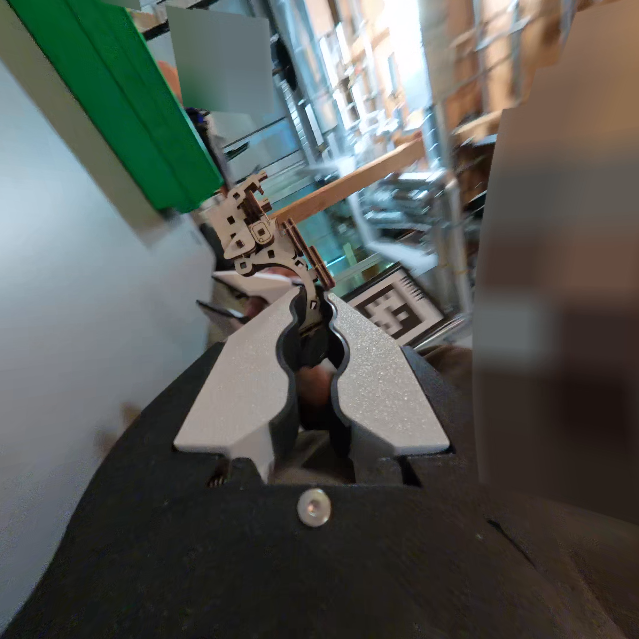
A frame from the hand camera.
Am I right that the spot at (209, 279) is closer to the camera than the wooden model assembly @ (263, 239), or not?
Nope

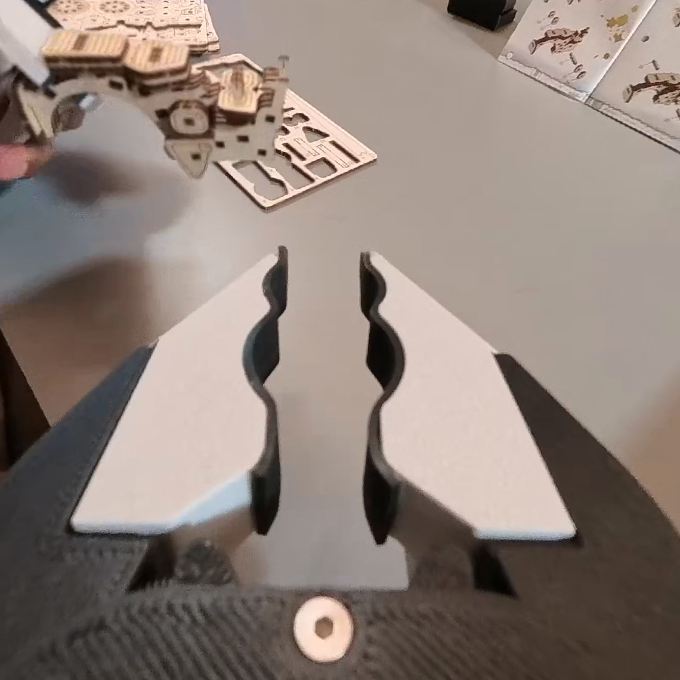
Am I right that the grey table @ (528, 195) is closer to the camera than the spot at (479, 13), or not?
Yep

